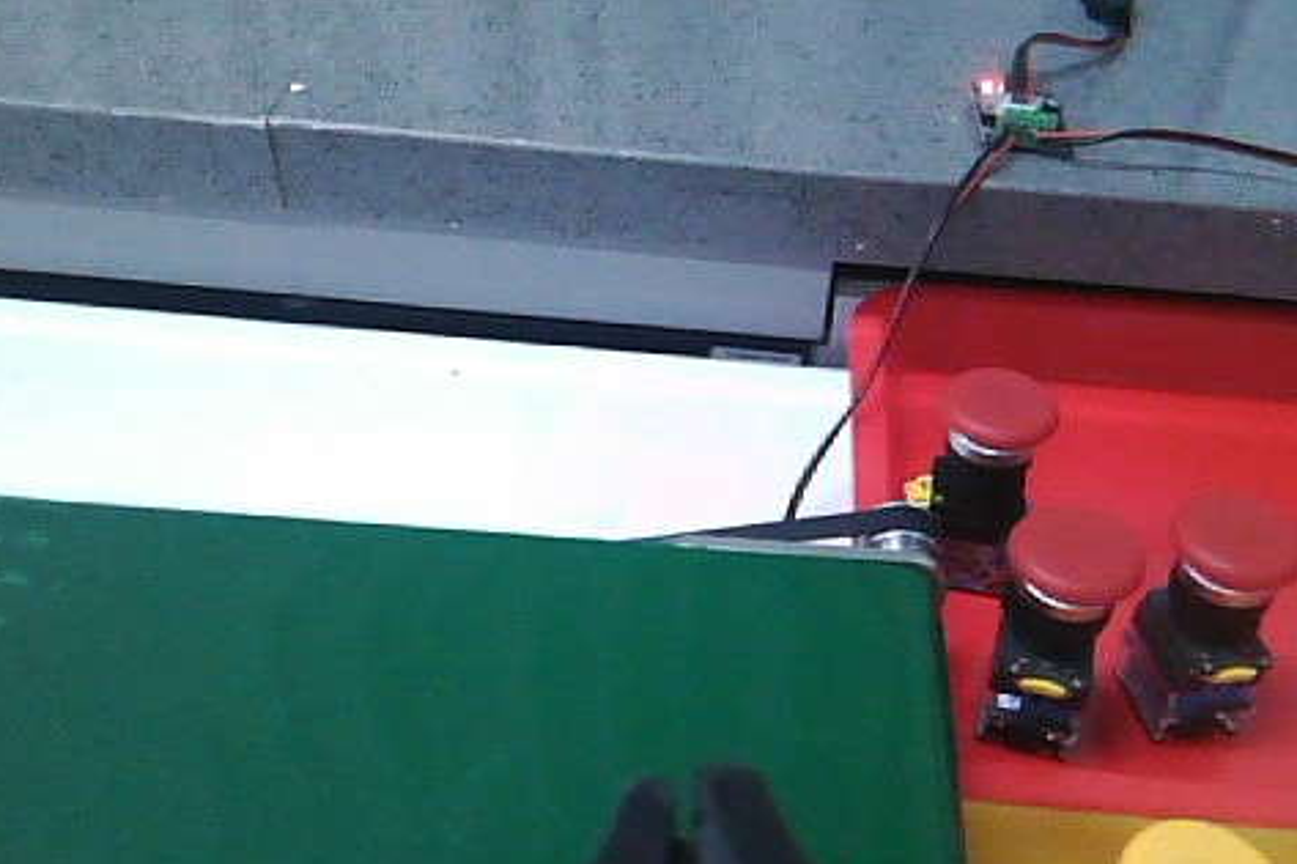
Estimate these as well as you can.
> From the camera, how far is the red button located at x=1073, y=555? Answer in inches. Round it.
15 inches
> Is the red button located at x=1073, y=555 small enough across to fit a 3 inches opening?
yes
